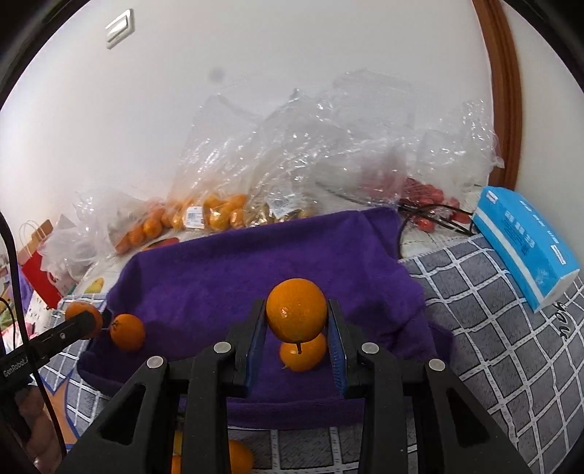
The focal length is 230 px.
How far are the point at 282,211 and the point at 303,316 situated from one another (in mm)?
230

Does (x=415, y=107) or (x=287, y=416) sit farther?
(x=415, y=107)

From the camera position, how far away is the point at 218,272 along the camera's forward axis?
26.5cm

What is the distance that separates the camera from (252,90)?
0.316m

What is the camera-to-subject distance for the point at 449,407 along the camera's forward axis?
43mm

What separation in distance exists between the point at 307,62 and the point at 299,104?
0.083 metres

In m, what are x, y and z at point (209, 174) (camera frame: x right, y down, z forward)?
(-0.146, -0.126, 0.344)

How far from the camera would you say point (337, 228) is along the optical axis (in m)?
0.262

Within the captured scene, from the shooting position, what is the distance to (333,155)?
253mm

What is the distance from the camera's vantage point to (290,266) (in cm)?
25.1

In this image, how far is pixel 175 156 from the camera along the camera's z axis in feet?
1.253

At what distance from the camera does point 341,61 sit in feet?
0.915

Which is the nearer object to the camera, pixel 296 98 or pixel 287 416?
pixel 287 416

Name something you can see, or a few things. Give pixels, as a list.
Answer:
- resting orange [303, 352]

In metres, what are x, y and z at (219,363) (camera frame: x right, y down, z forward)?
(-0.027, 0.041, 0.069)

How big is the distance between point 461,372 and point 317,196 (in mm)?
261

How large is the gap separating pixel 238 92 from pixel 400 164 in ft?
0.973

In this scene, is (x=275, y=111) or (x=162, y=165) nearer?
(x=275, y=111)
